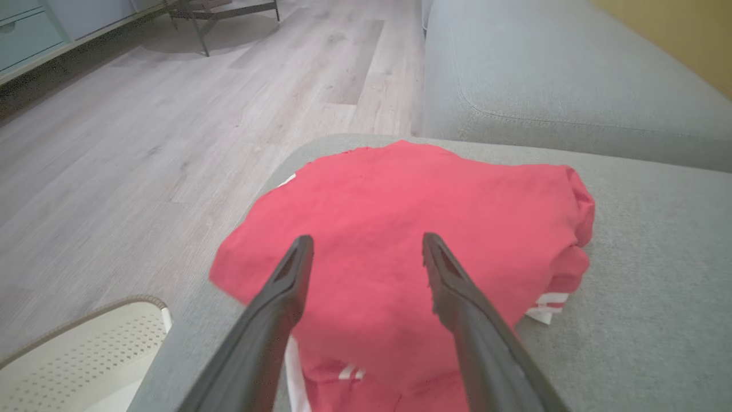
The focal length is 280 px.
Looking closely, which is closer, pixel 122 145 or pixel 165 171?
pixel 165 171

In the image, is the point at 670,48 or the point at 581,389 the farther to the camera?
the point at 670,48

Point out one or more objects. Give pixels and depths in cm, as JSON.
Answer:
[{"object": "garment", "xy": [400, 229], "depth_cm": 15.2}]

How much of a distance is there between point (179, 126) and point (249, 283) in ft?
3.909

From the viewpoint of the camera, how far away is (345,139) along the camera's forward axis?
1.196ft

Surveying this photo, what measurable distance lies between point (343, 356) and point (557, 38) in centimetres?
77.9

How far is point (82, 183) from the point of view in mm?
864

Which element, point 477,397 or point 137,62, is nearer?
point 477,397

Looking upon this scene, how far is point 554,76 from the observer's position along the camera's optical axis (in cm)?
48.6

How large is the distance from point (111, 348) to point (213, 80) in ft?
4.140

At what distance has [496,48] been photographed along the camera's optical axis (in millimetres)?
580

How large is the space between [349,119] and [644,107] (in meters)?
0.843

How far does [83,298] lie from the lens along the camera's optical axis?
616 millimetres

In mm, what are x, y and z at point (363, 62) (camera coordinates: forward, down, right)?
(1430, -805, -10)

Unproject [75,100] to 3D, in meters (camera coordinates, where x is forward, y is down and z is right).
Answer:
(1.228, -0.550, -1.356)

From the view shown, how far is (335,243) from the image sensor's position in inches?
5.99

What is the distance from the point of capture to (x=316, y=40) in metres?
1.652

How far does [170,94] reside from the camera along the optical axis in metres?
1.237
